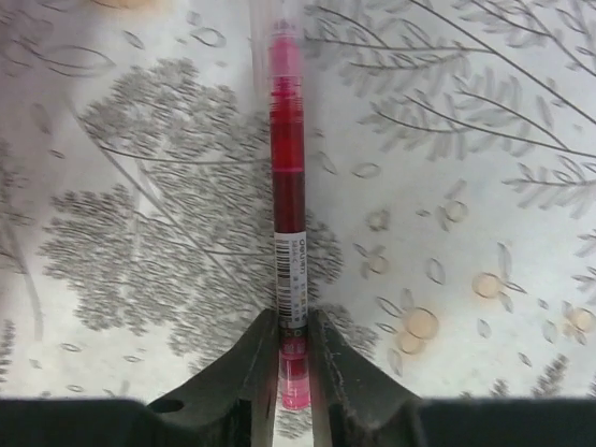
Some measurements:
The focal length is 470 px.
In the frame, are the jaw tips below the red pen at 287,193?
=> yep
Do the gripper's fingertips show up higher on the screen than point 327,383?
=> yep
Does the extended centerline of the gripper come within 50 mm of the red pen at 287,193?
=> yep
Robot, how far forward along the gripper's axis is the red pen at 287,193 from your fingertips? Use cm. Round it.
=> 2 cm
